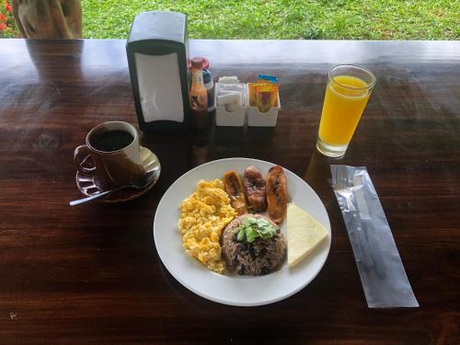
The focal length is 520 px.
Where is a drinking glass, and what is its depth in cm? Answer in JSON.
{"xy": [343, 107], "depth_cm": 88.4}
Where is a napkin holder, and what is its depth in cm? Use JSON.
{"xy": [159, 70], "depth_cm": 86.7}
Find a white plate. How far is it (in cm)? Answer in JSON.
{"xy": [235, 283], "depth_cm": 72.9}
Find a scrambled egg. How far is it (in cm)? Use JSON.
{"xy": [205, 223], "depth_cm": 81.0}
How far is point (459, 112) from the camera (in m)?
1.040
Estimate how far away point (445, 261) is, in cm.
78.8
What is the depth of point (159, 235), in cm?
76.8
